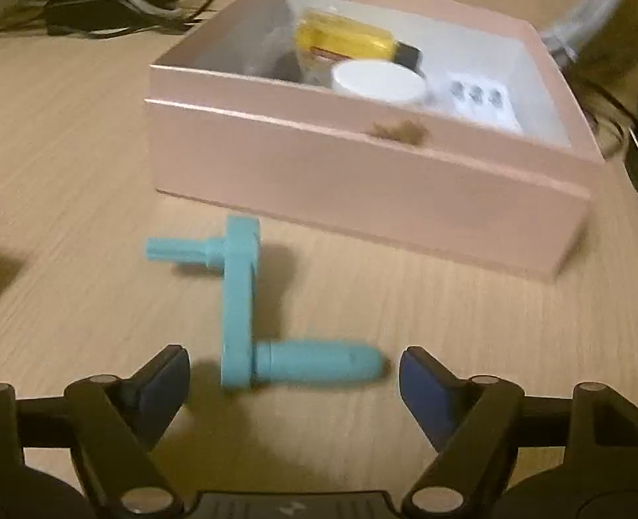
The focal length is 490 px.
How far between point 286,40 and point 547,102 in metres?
0.19

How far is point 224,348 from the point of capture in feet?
0.51

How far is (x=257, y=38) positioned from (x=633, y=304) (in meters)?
0.27

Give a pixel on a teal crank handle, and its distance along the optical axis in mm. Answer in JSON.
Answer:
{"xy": [239, 301], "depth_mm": 164}

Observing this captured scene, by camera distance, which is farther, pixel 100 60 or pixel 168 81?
pixel 100 60

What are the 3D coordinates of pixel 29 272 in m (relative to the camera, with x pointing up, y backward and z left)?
(-0.006, -0.183, 0.122)

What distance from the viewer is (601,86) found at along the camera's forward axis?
13.23 inches

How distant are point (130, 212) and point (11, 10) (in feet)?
1.35

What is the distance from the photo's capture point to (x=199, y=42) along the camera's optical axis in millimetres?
224

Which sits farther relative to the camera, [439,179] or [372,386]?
[439,179]

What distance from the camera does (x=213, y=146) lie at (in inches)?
8.05

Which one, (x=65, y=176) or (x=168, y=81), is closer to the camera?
(x=168, y=81)

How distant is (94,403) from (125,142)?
8.19 inches

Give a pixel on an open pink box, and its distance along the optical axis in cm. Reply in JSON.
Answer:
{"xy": [352, 182], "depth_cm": 20.2}

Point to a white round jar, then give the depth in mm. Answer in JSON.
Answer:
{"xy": [378, 83], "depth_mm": 250}

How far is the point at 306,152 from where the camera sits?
0.646ft

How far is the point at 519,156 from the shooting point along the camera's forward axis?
0.588ft

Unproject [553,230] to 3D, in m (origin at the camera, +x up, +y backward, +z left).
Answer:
(0.012, -0.195, -0.101)

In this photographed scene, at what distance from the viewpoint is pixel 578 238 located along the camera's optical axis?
9.40 inches

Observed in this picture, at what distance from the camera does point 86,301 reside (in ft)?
0.58

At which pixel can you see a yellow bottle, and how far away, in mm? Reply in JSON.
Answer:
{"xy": [345, 43], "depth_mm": 280}
